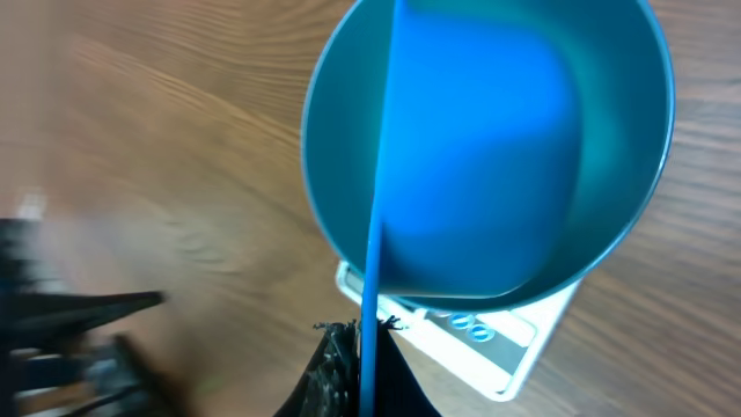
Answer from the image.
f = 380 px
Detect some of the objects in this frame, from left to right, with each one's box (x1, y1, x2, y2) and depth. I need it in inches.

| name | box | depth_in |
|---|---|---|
| teal bowl | [302, 0, 675, 312] | 5.6 |
| white kitchen scale | [336, 262, 581, 402] | 9.3 |

